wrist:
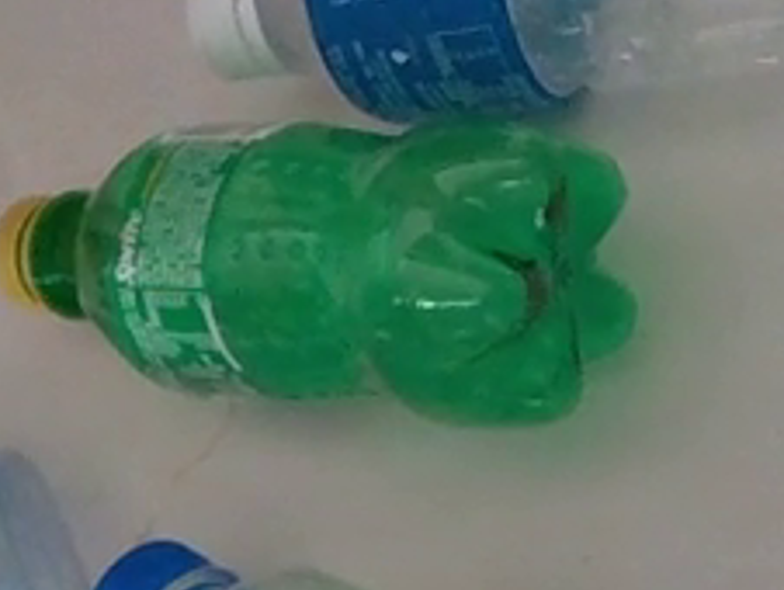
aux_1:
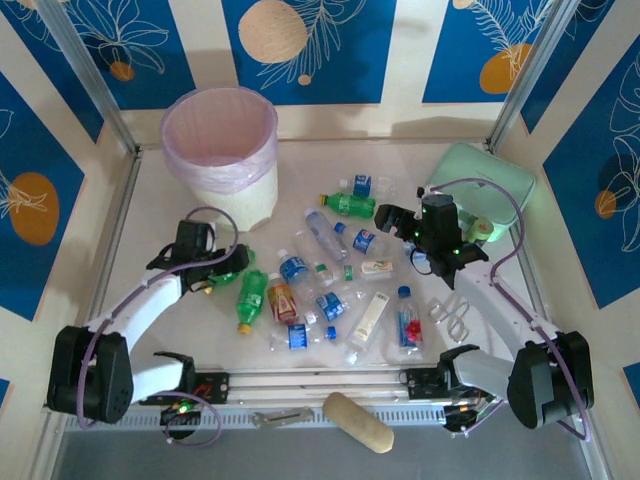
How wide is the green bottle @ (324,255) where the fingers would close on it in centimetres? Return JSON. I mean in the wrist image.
{"value_cm": 5.5}
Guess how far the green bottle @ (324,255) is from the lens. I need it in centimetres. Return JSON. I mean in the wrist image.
{"value_cm": 25.9}
